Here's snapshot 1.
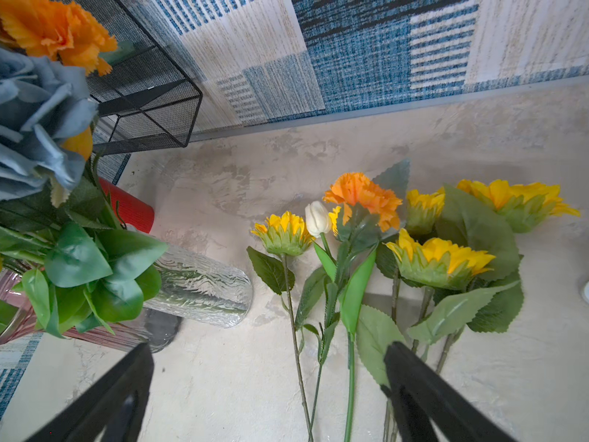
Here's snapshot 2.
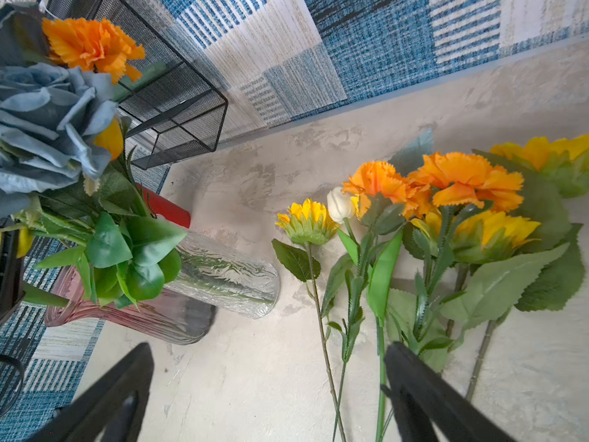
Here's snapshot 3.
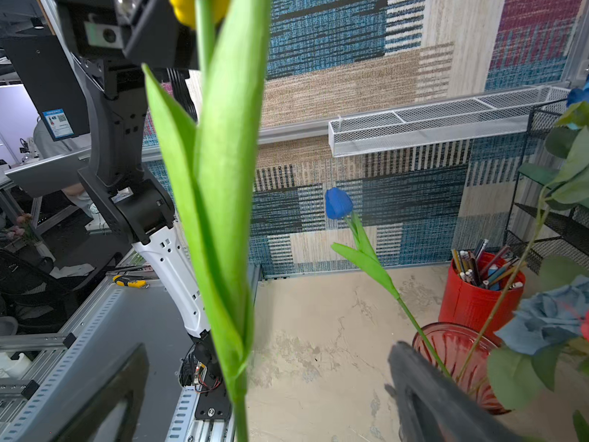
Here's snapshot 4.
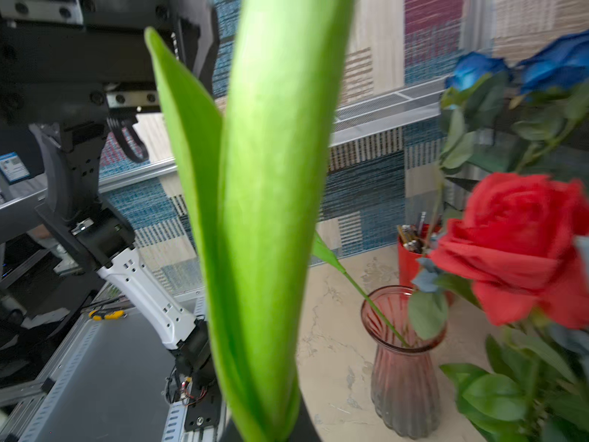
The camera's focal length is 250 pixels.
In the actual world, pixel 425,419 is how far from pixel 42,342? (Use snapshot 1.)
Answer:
81.2 cm
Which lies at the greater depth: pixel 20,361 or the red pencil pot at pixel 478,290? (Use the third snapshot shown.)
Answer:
Pixel 20,361
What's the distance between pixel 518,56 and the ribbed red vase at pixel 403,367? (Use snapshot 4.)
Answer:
61.3 cm
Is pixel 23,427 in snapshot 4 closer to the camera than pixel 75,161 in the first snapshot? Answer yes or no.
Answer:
No
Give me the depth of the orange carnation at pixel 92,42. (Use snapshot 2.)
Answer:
17.7 cm
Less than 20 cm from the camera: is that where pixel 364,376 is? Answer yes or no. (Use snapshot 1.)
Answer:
No
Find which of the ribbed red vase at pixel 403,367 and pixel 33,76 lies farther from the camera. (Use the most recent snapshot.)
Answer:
The ribbed red vase at pixel 403,367
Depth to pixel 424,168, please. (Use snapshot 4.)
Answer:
76.3 cm
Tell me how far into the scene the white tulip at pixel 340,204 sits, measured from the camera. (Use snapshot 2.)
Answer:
32.5 cm
